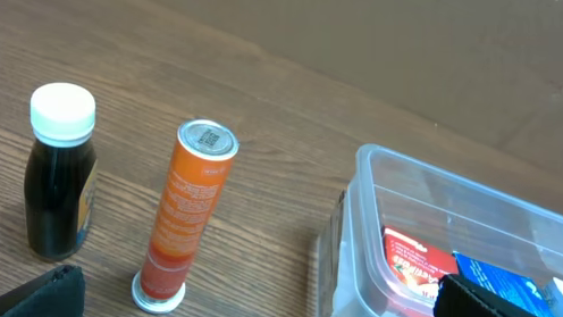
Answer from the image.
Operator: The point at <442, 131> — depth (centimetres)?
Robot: Approximately 62.4 centimetres
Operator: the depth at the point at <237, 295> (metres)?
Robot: Approximately 0.262 metres
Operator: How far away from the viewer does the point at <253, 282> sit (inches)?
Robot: Approximately 10.9 inches
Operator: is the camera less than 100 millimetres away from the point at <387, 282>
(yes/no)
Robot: No
